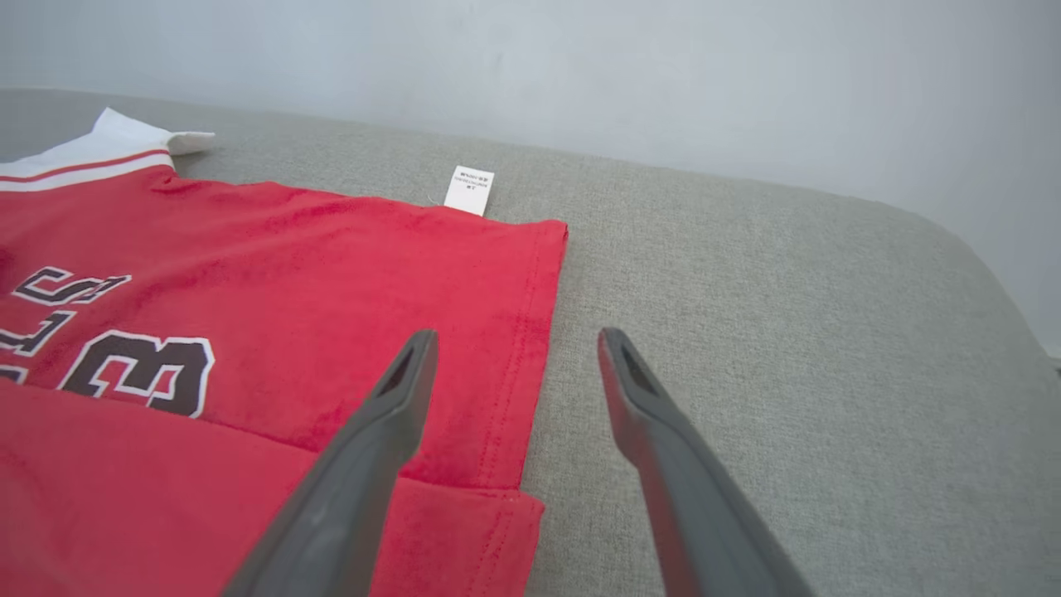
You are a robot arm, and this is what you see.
Q: Say which is nearer to the lens: the garment at [219, 303] or the small white label at [469, 183].
A: The garment.
Q: Am I right that the small white label at [469, 183] is wider than 60 mm?
A: No.
